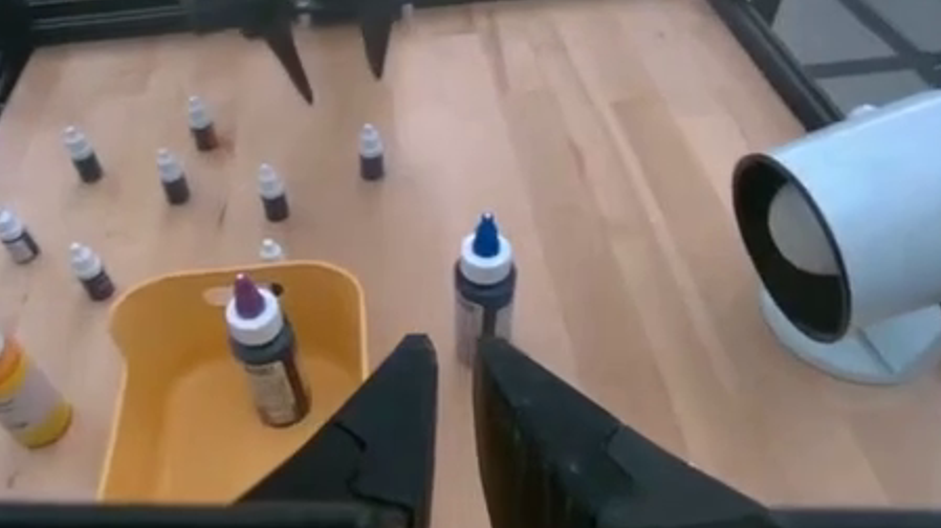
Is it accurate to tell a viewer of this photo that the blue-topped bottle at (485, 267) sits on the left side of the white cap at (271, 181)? No.
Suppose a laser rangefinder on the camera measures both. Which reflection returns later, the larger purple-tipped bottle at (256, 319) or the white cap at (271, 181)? The white cap.
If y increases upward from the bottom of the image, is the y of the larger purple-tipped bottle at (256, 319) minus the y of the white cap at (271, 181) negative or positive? Negative.
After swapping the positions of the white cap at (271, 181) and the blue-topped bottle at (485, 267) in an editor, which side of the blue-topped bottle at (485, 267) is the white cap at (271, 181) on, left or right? Right.
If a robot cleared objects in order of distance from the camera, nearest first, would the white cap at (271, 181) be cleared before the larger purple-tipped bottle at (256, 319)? No.
